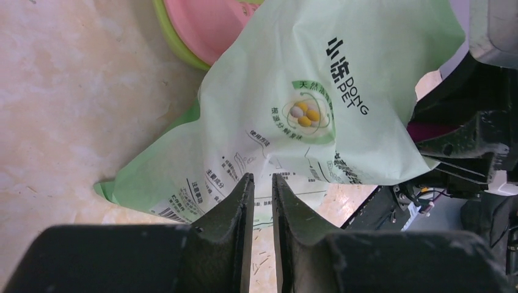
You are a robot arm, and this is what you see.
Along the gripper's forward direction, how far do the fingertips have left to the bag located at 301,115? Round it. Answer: 0.04m
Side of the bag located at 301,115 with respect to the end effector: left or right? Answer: Right
